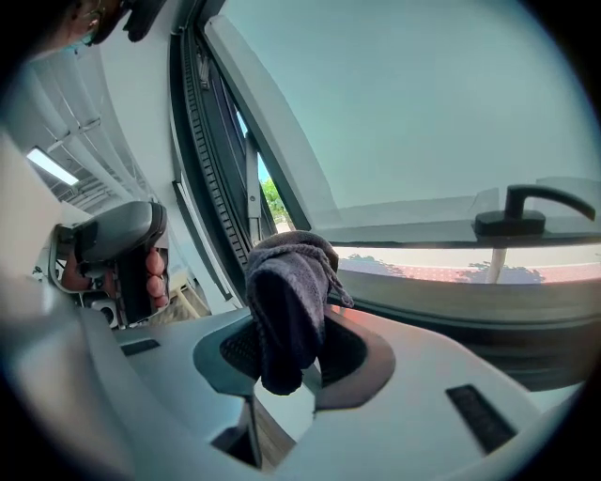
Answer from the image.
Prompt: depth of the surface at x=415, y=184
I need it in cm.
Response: 17 centimeters.

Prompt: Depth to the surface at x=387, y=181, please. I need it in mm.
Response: 199 millimeters.

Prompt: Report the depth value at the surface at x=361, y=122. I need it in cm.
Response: 17 centimeters.

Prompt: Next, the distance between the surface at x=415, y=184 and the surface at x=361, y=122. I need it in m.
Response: 0.13 meters.

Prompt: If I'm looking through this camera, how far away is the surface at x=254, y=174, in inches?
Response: 11 inches.

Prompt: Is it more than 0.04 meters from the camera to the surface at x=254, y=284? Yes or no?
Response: Yes.

